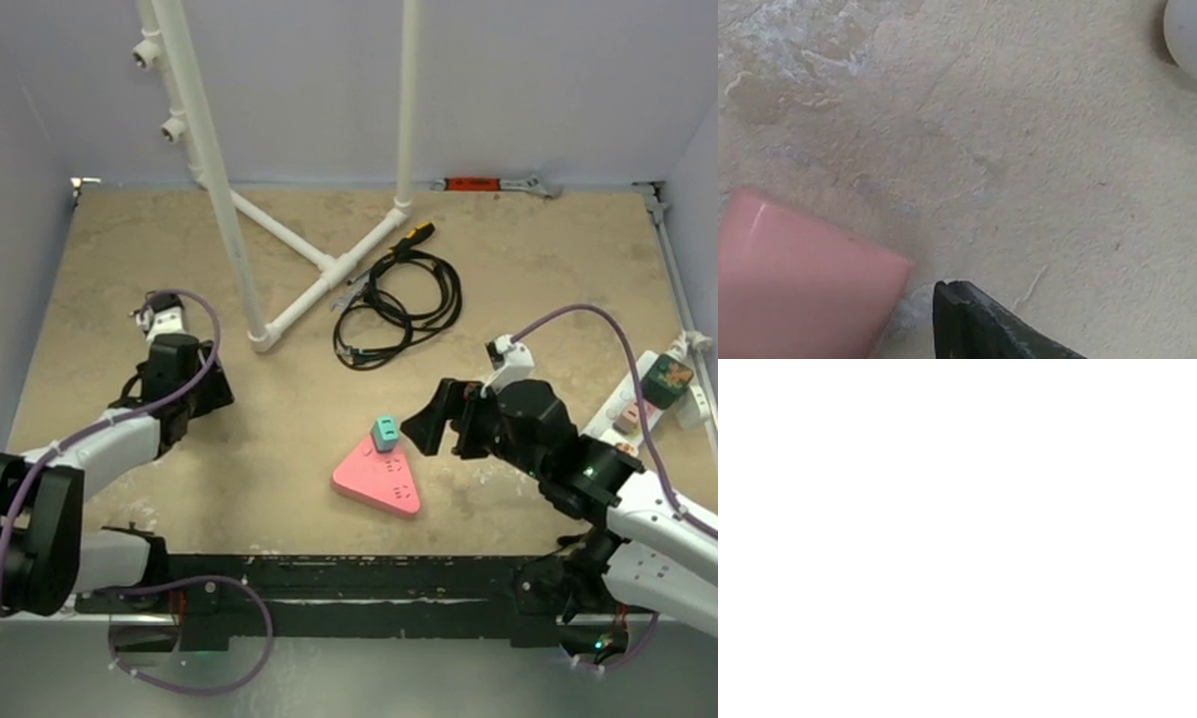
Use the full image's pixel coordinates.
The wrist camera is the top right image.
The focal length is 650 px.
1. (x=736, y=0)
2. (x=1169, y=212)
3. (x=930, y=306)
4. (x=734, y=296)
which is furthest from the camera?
(x=1169, y=212)

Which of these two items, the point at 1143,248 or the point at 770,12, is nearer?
the point at 770,12

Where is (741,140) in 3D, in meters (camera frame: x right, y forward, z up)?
(-0.051, 0.146, 0.009)

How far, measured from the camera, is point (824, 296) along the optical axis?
128mm

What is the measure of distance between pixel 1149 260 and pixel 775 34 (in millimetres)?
115

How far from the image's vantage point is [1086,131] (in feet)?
0.579

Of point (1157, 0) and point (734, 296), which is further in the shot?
point (1157, 0)

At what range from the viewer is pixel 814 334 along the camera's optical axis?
0.128m

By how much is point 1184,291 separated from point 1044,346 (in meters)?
0.092

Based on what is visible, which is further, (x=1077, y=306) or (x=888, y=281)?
(x=1077, y=306)

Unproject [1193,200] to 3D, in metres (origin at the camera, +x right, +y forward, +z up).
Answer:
(0.062, 0.189, -0.006)

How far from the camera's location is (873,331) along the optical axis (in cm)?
13.3

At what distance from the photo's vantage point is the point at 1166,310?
0.618ft

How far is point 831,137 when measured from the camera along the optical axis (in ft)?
0.503

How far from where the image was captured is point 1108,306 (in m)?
0.182

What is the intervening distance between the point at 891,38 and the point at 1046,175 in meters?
0.053

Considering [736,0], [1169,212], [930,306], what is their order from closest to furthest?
[736,0] → [930,306] → [1169,212]

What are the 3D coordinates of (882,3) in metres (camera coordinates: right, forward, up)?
(-0.019, 0.156, 0.042)

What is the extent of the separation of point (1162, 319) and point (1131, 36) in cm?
7.6

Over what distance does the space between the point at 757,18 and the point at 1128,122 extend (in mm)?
99

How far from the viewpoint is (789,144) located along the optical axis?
15.0 cm

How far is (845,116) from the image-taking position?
6.06 inches
